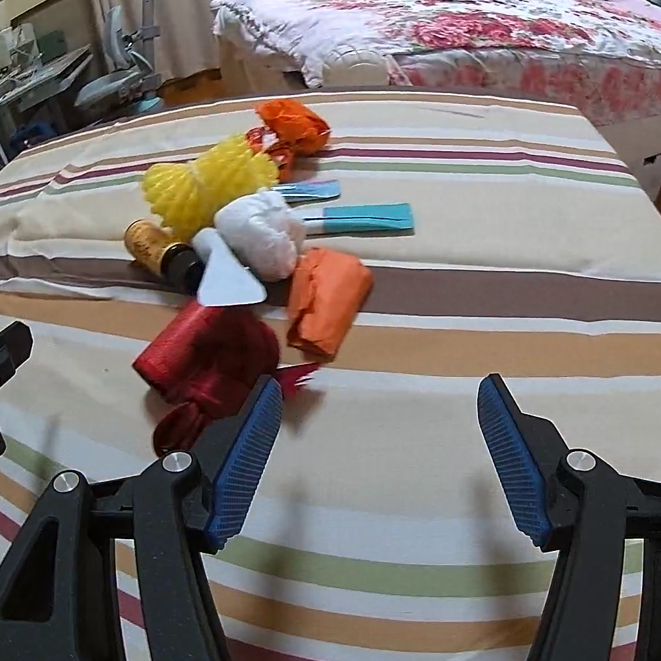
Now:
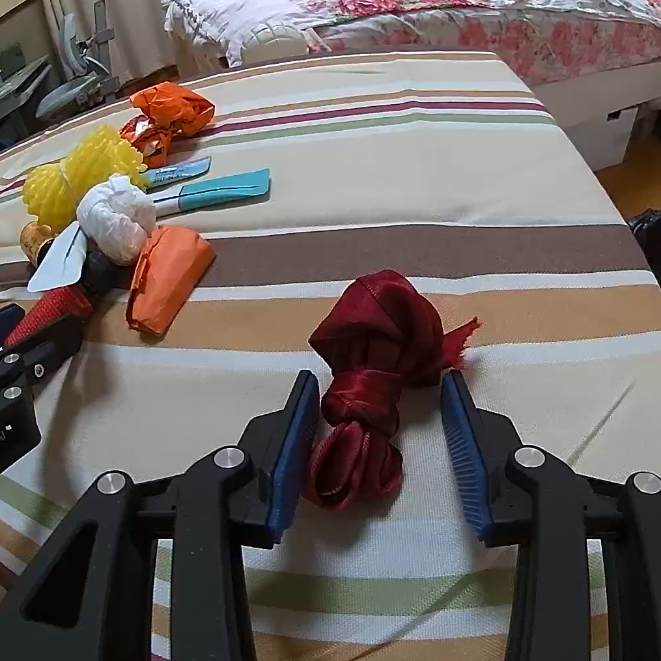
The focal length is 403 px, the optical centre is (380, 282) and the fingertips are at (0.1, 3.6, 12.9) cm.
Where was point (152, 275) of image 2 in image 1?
[320, 297]
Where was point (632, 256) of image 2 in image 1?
out of view
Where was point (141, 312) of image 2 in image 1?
[313, 333]
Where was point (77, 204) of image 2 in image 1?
[215, 211]
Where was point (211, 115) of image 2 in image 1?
[327, 137]
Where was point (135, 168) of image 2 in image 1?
[271, 182]
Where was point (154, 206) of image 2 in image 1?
[304, 226]
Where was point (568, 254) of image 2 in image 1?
out of view
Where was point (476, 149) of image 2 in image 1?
[584, 207]
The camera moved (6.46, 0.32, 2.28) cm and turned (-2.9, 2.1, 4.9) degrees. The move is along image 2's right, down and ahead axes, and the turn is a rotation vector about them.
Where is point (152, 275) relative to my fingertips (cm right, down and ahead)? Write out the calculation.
Same point in image 1: (320, 297)
Lens distortion: too large to triangulate
Depth by eye ≈ 15.2 cm
Right of the camera ≈ -9.7 cm
Down from the camera ≈ -0.3 cm
Offset = (right, down, depth) - fingertips = (-9.7, -0.3, 15.2) - (0.1, 3.6, 12.9) = (-9.8, -3.9, 2.3) cm
Between the fingers? no
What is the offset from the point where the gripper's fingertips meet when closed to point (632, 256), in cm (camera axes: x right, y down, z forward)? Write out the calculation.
Same point in image 1: out of view, so can't triangulate
Depth by eye ≈ 15.6 cm
Right of the camera ≈ 11.3 cm
Down from the camera ≈ -1.2 cm
Offset = (right, down, depth) - fingertips = (11.3, -1.2, 15.6) - (0.1, 3.6, 12.9) = (11.2, -4.8, 2.7) cm
Between the fingers? no
